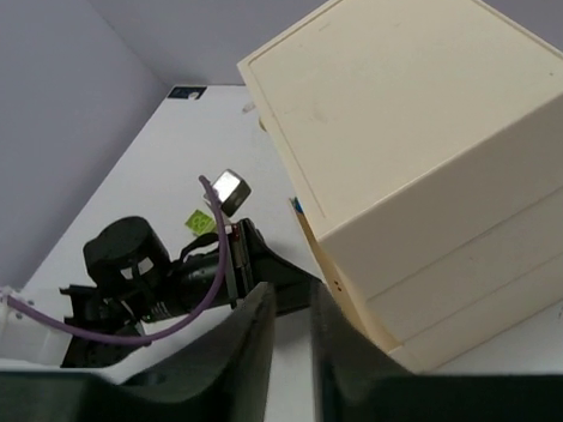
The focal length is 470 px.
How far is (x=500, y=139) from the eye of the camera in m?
0.249

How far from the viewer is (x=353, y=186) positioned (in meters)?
0.273

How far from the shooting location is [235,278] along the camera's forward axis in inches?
18.39

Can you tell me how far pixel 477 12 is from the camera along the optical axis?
308 mm

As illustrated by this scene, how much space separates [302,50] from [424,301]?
0.220 meters

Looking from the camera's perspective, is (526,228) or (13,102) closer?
(526,228)

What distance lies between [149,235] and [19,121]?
556mm

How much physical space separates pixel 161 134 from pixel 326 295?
85.8 cm

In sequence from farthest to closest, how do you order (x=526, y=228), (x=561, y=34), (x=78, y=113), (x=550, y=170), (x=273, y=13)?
(x=78, y=113)
(x=273, y=13)
(x=561, y=34)
(x=526, y=228)
(x=550, y=170)

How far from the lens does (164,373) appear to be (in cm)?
7.7

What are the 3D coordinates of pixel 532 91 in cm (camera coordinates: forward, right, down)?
(24.8, 13.6, -6.5)

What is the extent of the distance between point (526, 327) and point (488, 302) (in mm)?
73

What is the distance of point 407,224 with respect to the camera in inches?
10.80

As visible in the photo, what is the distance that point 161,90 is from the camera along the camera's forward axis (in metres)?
1.055

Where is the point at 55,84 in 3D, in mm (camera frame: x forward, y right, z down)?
(900, -413, -231)

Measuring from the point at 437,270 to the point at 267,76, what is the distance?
206 mm

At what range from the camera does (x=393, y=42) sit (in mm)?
334

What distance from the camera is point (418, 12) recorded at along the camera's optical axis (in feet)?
1.113

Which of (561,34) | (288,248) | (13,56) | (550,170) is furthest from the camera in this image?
(13,56)

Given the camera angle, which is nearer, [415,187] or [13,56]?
[415,187]

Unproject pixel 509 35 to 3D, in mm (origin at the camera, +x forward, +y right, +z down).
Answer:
(280, 138, -106)

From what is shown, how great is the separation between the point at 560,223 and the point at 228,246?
0.969 ft

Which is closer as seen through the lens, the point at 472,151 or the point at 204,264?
the point at 472,151
